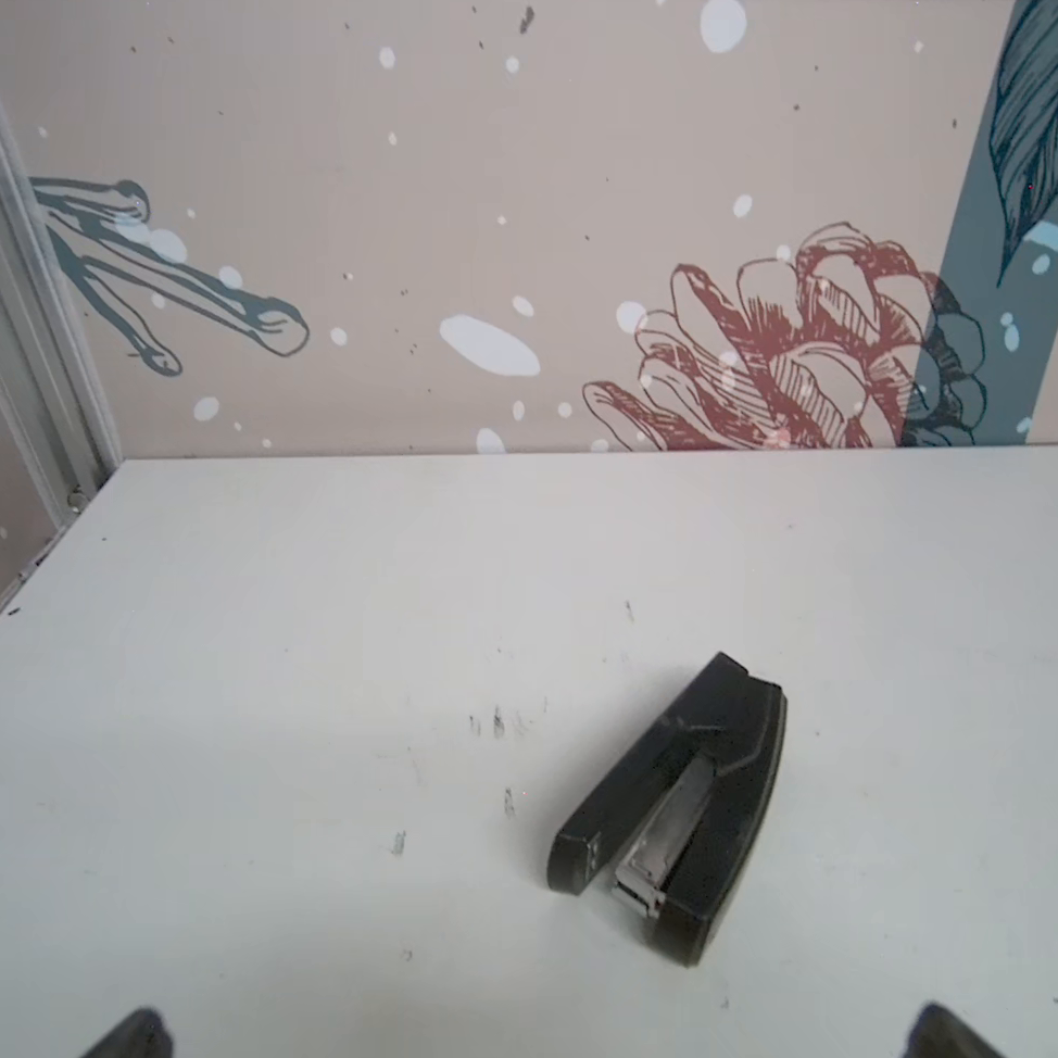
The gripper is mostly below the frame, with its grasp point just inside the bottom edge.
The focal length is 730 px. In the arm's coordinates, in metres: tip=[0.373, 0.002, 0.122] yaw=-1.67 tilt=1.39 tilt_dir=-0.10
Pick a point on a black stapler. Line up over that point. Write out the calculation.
Black stapler: at (678, 806)
Going straight down, the gripper lands: below the picture
Error right in the picture ≈ 0.049 m
Error up in the picture ≈ 0.107 m
Picture right, in the arm's axes = (cos(yaw), sin(yaw)) = (cos(-1.67), sin(-1.67)) = (-0.099, -0.995)
Picture up, in the arm's axes = (-sin(yaw), cos(yaw)) = (0.995, -0.099)
Move = error right × picture right + error up × picture up = 0.049 × (-0.099, -0.995) + 0.107 × (0.995, -0.099) = (0.102, -0.059) m
New position = tip + move = (0.373, 0.002) + (0.102, -0.059) = (0.475, -0.057) m
Length of the move = √(0.102² + (-0.059)²) = 0.118 m
Lined up to begin with (within 0.02 m)? 0.118 ≥ 0.02, so no
